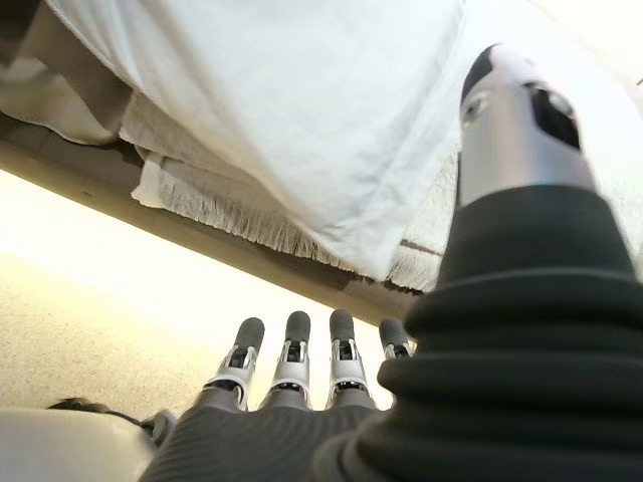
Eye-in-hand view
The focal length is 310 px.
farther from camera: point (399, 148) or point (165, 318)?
Point (165, 318).
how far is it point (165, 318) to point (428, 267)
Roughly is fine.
Approx. 0.38 m.
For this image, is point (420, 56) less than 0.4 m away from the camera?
Yes.
